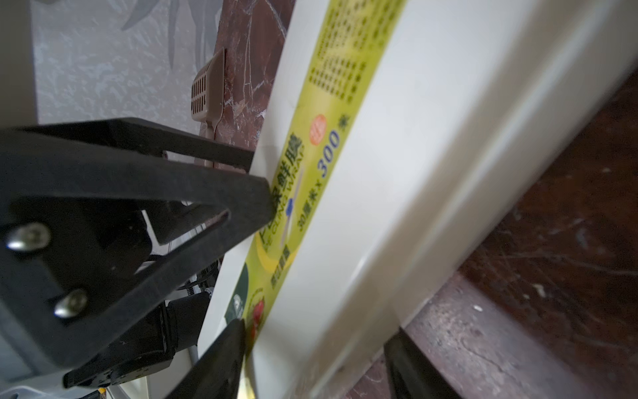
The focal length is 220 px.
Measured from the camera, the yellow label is 5.4 cm away.
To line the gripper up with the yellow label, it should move 1.1 cm to the right and 10.0 cm up.
